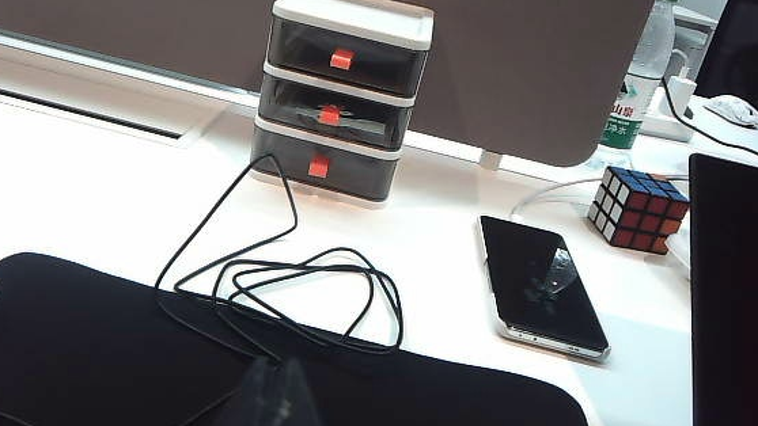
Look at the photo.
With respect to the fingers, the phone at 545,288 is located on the right.
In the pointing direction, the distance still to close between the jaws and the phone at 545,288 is 11.0 inches.
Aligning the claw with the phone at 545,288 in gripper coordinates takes 6.2 inches right and 9.8 inches down.
